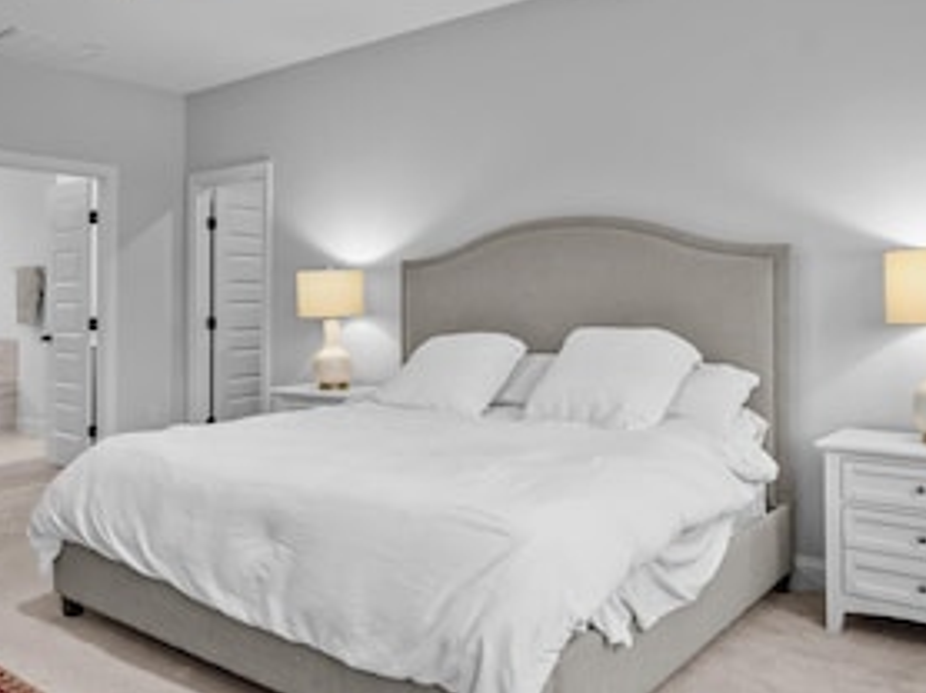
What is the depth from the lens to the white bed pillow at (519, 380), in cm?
412.9
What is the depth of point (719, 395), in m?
3.570
